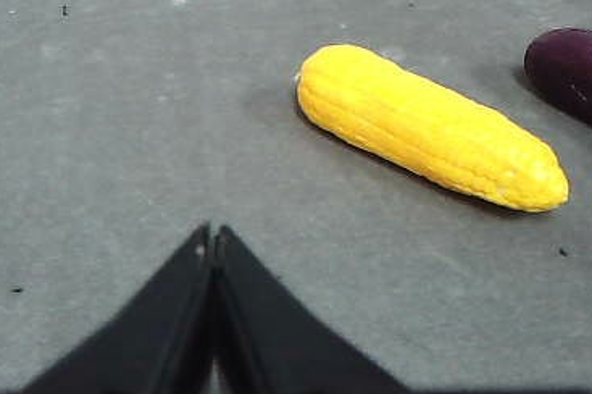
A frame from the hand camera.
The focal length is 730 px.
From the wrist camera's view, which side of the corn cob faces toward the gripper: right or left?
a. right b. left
b. left
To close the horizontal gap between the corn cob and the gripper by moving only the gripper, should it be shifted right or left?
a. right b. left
a. right
